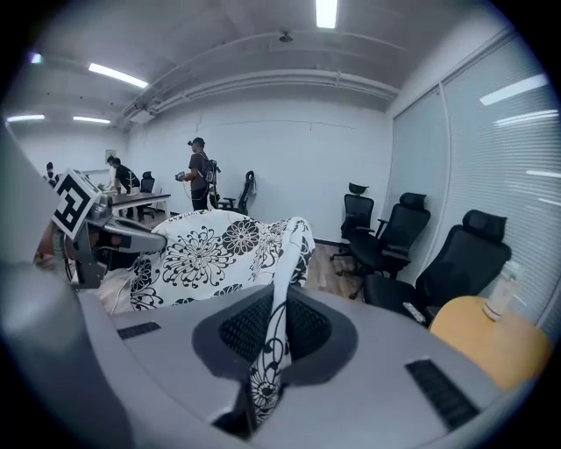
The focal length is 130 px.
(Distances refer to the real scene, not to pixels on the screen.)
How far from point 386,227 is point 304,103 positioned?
2.282 m

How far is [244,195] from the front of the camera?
2.081 meters

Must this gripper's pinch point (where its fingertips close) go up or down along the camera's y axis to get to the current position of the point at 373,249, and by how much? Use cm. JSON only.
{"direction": "down", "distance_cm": 23.1}

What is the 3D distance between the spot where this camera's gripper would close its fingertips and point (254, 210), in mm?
2407

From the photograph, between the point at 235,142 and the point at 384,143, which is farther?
the point at 235,142

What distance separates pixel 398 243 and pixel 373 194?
1146 millimetres

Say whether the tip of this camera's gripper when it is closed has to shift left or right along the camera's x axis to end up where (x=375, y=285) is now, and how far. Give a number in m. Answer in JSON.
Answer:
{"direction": "right", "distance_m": 0.557}

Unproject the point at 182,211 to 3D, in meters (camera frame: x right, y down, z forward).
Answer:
(-2.470, -0.269, 2.832)

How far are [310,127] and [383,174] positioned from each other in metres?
1.429

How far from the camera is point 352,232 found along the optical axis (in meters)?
1.694

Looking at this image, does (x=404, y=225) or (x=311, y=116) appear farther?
(x=311, y=116)

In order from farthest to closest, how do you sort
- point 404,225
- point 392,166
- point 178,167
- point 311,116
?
point 178,167
point 311,116
point 392,166
point 404,225

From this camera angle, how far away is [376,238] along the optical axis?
156.9cm

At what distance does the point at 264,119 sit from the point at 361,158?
5.853 ft

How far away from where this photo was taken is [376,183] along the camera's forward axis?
185.9 cm

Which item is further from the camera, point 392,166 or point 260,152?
point 260,152

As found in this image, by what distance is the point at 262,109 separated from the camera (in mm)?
1932

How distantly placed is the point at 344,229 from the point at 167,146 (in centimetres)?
440.2

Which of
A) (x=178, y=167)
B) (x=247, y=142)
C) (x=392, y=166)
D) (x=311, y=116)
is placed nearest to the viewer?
(x=392, y=166)

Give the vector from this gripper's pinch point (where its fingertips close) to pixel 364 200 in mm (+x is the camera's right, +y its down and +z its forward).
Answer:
(1291, -401, 1759)

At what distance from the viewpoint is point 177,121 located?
228.1 cm

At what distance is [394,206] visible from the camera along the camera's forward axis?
4.154 feet

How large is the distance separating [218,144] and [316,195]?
2132 millimetres

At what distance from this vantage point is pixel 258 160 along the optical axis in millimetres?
2194

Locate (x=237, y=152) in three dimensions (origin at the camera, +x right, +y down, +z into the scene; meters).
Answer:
(-0.820, -1.309, 2.219)

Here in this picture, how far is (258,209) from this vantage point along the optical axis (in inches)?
95.33

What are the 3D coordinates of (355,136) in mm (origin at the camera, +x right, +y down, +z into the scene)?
(1185, -1397, 1757)
